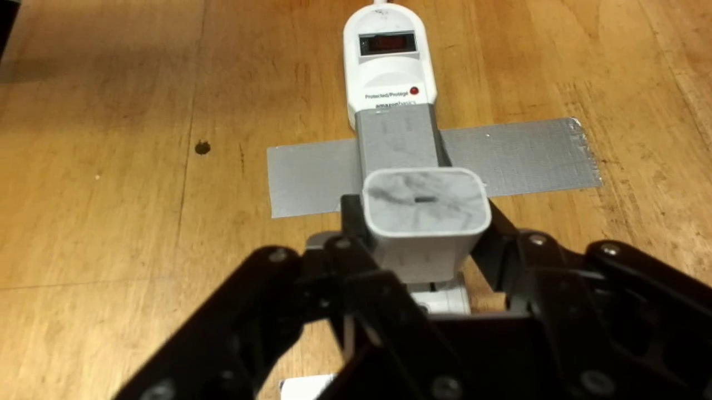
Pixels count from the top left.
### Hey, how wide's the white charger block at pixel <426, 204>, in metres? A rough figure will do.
0.04 metres.

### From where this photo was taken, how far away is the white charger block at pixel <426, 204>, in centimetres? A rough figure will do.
14 centimetres.

